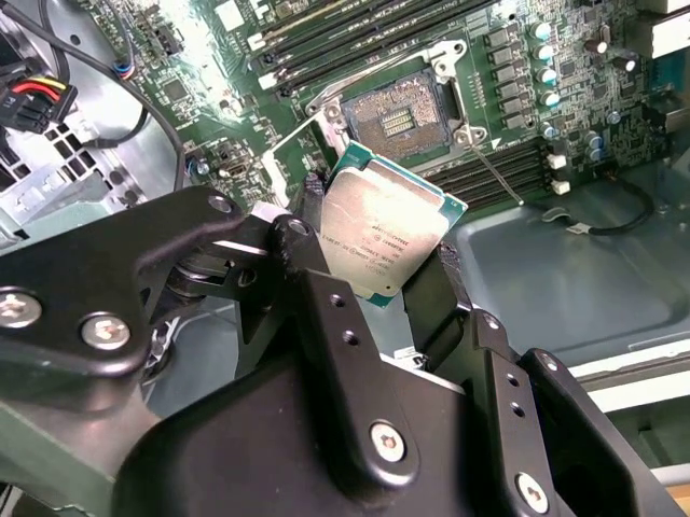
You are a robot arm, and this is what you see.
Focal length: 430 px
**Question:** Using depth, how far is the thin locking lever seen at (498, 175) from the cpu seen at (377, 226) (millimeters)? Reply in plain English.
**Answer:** The distance of the thin locking lever seen at (498, 175) from the cpu seen at (377, 226) is about 181 mm.

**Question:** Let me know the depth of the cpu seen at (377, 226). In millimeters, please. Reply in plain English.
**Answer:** Seen from the camera, the cpu seen at (377, 226) lies at a depth of 145 mm.

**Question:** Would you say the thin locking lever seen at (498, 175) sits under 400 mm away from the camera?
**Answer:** yes

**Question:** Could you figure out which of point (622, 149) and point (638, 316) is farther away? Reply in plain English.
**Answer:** Between point (622, 149) and point (638, 316), the greater distance from the camera belongs to point (622, 149).

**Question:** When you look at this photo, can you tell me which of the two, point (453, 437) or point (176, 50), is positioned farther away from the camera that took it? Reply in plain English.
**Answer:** Between point (453, 437) and point (176, 50), the greater distance from the camera belongs to point (176, 50).

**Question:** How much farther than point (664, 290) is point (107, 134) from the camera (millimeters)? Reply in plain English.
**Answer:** Relative to the camera, point (107, 134) is deeper than point (664, 290) by 82 mm.

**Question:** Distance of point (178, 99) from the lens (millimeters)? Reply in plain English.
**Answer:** The picture puts point (178, 99) at a depth of 269 mm.

